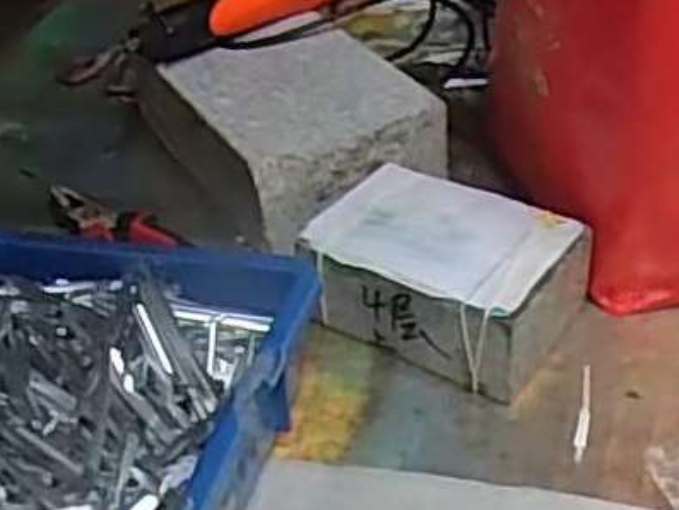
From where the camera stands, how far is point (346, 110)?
69.9 cm

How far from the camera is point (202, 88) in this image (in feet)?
2.426

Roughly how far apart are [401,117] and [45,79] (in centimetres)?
37.5

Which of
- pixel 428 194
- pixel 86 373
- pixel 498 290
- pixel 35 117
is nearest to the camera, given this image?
pixel 86 373

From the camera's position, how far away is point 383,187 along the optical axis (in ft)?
2.143

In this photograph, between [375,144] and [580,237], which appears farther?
[375,144]

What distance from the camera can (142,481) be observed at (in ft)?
1.579

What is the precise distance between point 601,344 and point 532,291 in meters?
0.078

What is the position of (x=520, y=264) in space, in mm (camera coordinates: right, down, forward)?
(98, 5, 590)

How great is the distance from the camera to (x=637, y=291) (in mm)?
640

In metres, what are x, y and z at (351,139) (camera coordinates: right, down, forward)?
(0.007, -0.072, 0.680)

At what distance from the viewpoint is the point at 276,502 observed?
54.7cm

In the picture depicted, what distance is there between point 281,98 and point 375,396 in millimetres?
221

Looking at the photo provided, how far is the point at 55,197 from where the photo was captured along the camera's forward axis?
2.461 ft

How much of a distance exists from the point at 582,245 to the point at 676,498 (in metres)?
0.157

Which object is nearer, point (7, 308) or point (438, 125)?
point (7, 308)

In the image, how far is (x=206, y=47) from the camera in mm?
767

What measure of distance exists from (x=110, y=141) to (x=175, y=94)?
11.7 cm

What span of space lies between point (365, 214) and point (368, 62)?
0.156 meters

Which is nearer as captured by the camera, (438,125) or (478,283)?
(478,283)

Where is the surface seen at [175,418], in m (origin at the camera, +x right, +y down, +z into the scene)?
(-0.078, 0.078, 0.524)

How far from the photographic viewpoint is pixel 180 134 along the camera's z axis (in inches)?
30.10

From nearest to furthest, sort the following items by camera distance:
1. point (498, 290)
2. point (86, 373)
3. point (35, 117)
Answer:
point (86, 373), point (498, 290), point (35, 117)
